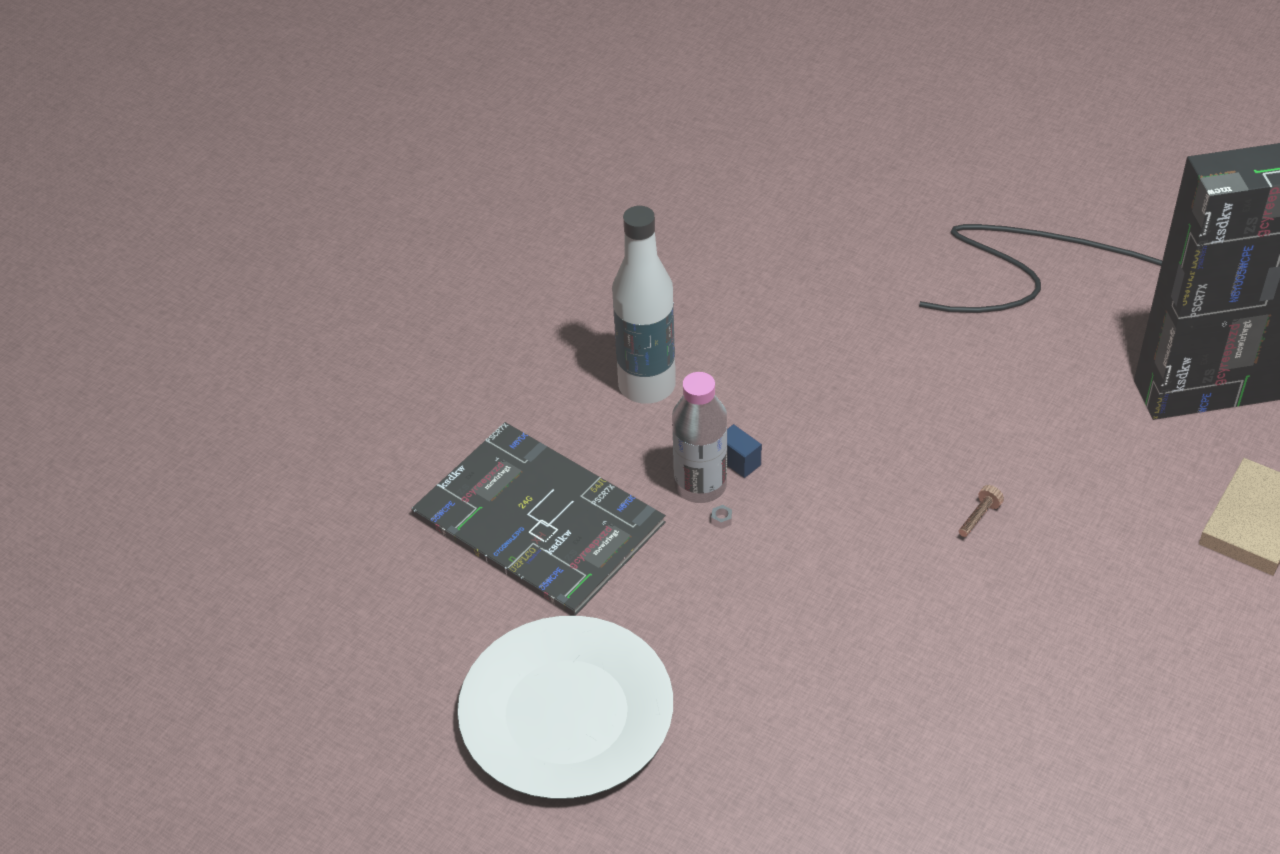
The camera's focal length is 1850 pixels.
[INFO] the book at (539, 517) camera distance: 1.8 m.
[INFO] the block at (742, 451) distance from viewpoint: 1.8 m.
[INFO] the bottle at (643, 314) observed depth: 1.8 m.
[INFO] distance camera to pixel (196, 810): 1.6 m.
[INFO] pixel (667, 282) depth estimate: 1.8 m.
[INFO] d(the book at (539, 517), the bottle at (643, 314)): 0.2 m.
